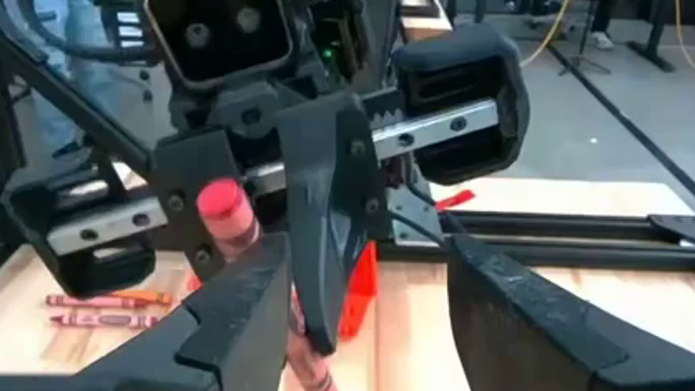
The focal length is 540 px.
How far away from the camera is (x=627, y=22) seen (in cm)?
435.5

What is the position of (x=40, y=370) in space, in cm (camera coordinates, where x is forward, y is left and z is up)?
(42.4, 24.4, -13.9)

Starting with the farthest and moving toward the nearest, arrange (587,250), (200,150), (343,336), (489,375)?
(587,250), (343,336), (200,150), (489,375)

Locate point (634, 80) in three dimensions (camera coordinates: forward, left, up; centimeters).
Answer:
(372.2, -196.1, 78.8)

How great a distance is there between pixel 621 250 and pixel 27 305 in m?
0.581

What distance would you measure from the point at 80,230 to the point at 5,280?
1.336 feet

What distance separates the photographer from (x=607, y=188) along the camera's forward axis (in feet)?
2.327

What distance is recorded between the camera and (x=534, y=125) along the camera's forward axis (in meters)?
2.989

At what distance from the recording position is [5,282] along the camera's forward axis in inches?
20.15

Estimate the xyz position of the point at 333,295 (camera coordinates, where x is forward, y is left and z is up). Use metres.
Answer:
(0.142, 0.004, -0.026)

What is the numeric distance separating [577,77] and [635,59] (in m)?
0.853

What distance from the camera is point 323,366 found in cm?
14.0

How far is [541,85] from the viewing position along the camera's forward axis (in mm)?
3552

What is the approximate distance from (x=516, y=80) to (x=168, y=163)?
11.9 cm

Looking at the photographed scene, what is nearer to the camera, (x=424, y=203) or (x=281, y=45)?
(x=281, y=45)

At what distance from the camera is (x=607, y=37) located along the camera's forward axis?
411.2 centimetres

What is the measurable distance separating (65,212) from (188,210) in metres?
0.055

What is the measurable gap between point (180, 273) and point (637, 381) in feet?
1.708

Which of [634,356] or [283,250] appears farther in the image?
[283,250]

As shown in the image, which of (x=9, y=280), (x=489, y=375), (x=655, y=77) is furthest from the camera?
(x=655, y=77)

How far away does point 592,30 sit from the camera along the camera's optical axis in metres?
4.079

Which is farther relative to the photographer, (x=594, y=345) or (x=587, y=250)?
(x=587, y=250)

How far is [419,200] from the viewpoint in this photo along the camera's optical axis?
0.588 m
